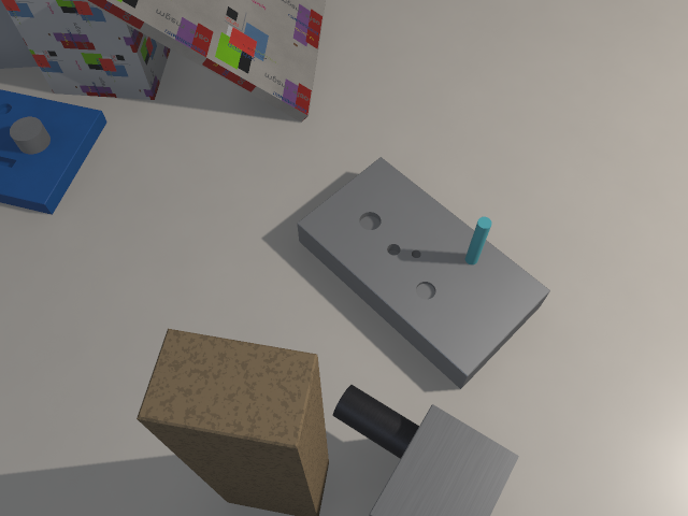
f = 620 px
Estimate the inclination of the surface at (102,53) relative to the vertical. 0 deg
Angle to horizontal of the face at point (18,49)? 90 deg
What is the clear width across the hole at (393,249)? 0.9 cm
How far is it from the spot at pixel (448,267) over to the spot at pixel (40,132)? 33.2 cm
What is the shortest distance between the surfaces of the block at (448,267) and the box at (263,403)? 9.6 cm
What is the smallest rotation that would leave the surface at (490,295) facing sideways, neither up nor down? 90 deg
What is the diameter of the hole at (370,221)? 1.6 cm
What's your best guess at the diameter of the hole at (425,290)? 1.4 cm
